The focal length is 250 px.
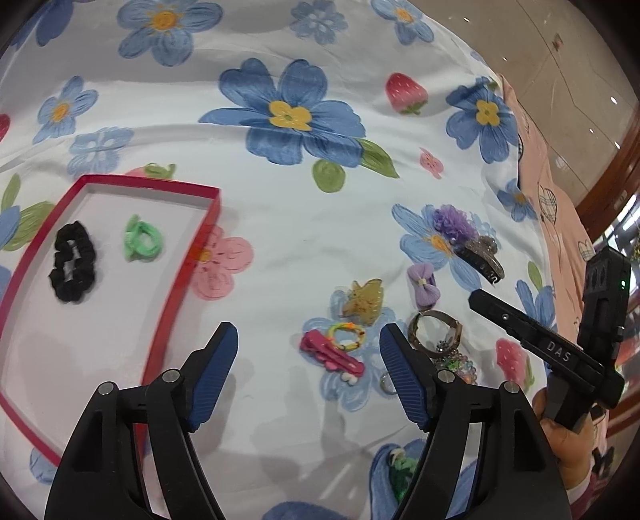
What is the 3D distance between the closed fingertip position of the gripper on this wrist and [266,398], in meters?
0.079

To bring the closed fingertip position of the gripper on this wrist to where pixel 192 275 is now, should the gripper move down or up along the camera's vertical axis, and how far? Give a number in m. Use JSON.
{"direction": "up", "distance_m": 0.024}

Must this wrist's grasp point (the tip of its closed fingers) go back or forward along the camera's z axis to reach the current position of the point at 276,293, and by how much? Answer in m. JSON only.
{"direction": "forward", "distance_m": 0.083}

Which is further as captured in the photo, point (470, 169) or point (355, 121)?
point (470, 169)

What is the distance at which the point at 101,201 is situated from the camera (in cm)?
21.5

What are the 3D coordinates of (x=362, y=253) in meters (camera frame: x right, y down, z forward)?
(0.058, -0.011, 0.262)

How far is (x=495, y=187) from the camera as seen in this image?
477mm

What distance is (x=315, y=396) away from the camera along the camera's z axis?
17.4cm

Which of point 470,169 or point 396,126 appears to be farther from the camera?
point 470,169

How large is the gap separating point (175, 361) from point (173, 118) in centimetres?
33.5

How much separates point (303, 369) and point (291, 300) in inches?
2.41

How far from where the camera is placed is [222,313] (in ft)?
0.625

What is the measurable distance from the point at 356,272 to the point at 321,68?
1.317 feet

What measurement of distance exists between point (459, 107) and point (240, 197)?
1.950 feet

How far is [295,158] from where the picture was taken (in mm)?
320

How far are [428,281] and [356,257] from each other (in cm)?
9.0

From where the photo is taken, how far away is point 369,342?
212 millimetres

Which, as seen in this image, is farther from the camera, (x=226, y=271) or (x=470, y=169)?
(x=470, y=169)

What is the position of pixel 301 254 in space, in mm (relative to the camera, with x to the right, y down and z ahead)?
(-7, -9, 242)

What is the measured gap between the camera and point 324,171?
322 millimetres

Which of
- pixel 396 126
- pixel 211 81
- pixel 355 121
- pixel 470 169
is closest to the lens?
pixel 211 81

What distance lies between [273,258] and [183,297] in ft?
0.298

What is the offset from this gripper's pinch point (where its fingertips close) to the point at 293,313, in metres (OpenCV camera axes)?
(-0.013, 0.008, 0.077)

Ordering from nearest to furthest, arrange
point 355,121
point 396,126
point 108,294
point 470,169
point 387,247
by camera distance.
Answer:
1. point 108,294
2. point 387,247
3. point 355,121
4. point 396,126
5. point 470,169

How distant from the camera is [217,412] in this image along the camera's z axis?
0.146 meters

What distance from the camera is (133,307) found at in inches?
6.64

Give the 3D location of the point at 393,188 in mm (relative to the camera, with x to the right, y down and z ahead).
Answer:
(135, -119, 365)
